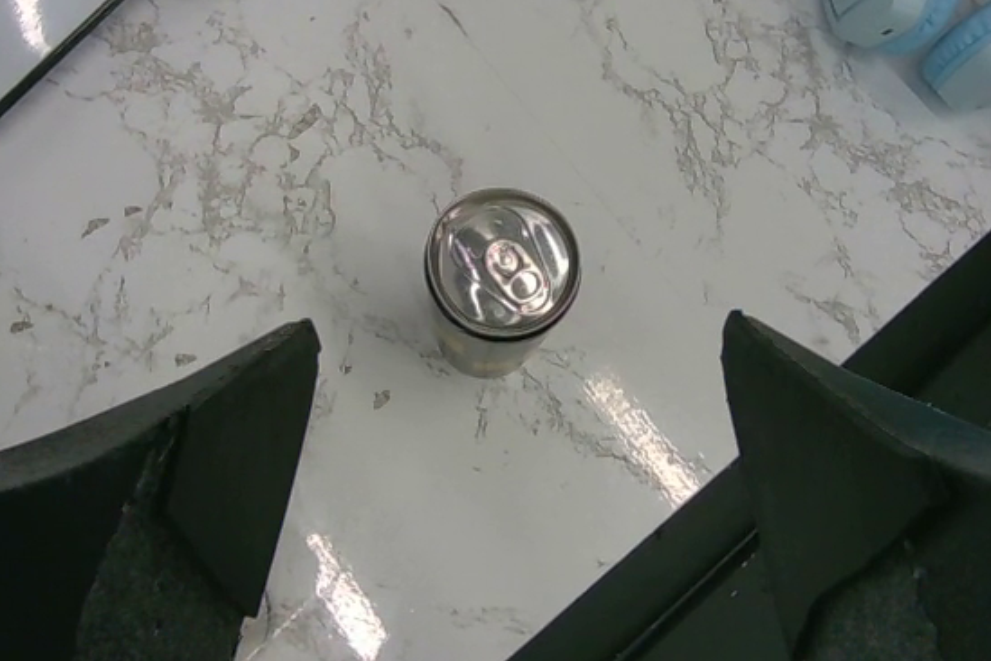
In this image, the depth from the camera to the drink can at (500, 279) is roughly 247 mm.
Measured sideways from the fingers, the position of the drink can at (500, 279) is 6 mm left.
